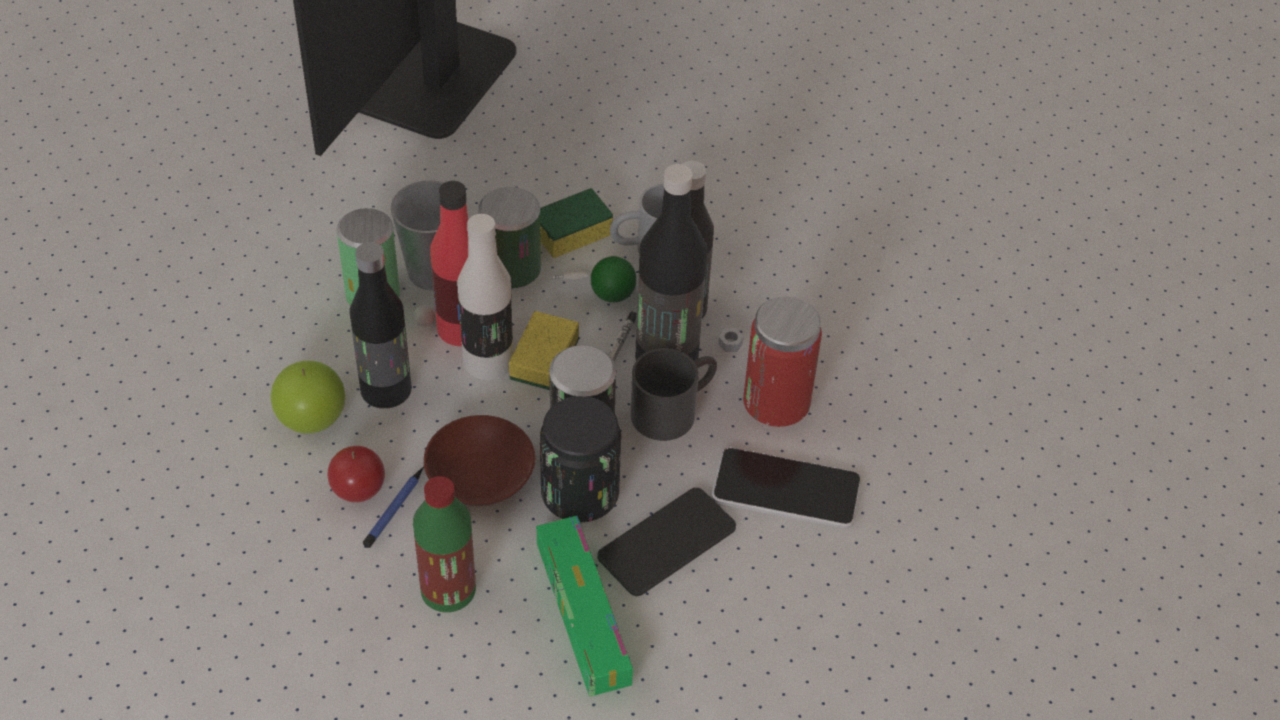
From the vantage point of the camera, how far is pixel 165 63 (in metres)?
2.48

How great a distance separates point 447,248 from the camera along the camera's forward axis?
2048mm

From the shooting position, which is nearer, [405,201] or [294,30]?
[405,201]

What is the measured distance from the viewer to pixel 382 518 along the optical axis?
1986 mm

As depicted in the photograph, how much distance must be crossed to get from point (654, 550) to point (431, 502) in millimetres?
290

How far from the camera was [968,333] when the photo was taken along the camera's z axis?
86.67 inches

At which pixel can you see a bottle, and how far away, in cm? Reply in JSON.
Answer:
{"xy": [379, 333], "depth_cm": 199.9}

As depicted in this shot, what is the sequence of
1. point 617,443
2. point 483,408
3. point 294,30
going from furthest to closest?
point 294,30
point 483,408
point 617,443

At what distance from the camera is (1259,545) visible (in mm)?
2011

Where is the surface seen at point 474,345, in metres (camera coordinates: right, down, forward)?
(-0.191, -0.017, 2.089)

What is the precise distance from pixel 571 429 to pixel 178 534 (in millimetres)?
449

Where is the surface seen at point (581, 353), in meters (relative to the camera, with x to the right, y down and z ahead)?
(-0.065, -0.007, 2.018)

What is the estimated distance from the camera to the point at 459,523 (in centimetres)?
182.7

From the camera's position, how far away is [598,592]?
190.3 centimetres

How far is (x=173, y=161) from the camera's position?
235.4 cm

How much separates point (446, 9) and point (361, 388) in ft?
1.88

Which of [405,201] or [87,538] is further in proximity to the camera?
[405,201]

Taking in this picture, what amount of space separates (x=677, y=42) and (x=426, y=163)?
41.9 cm
